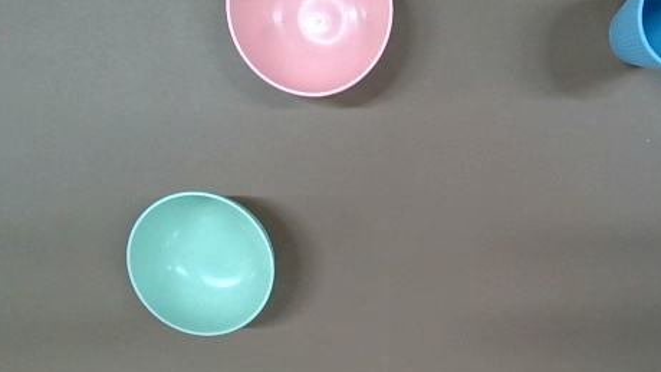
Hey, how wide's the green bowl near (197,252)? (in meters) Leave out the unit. 0.131
